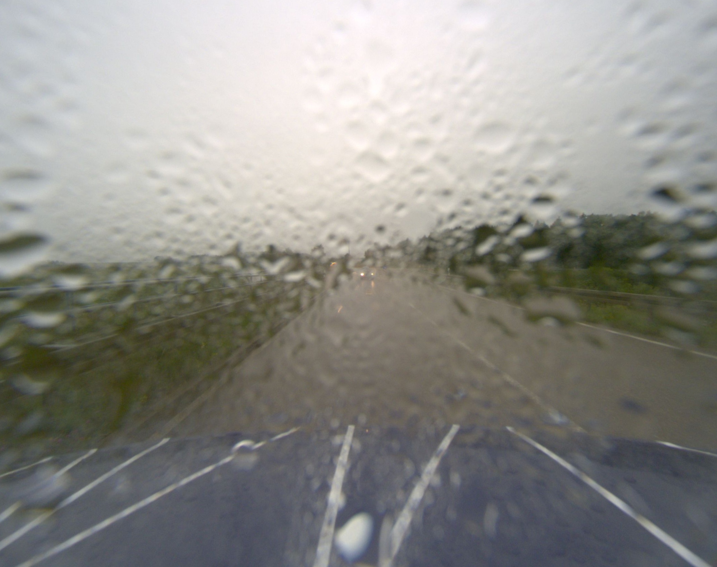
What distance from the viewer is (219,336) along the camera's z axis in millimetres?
6694

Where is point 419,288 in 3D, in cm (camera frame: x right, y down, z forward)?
(456, 33, 2329)

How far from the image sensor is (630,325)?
24.9 feet

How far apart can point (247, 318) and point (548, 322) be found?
27.3ft

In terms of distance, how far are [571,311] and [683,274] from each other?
84.4m

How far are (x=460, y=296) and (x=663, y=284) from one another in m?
78.9

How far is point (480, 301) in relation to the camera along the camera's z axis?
46.9 feet

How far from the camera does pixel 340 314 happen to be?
10.9 metres

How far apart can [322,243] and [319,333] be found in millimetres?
66262

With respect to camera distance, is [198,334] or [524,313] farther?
[524,313]

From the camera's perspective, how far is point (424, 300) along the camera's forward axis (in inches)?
590

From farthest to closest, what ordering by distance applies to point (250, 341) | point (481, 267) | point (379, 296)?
point (481, 267) > point (379, 296) > point (250, 341)

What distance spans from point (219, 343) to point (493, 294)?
41.5ft

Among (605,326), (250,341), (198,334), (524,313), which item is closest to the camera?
(198,334)

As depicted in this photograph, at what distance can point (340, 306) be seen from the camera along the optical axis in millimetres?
13411

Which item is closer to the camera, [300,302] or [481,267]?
[300,302]

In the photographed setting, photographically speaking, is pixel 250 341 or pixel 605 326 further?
pixel 605 326

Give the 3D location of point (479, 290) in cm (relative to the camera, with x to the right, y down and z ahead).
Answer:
(695, 36, 1809)

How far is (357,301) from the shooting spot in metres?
15.4

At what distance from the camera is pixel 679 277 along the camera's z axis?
66888mm

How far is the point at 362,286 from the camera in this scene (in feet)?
86.4

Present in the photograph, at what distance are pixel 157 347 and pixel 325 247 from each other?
230ft

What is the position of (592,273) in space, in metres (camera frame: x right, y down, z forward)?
(54.72, -2.45, 73.69)
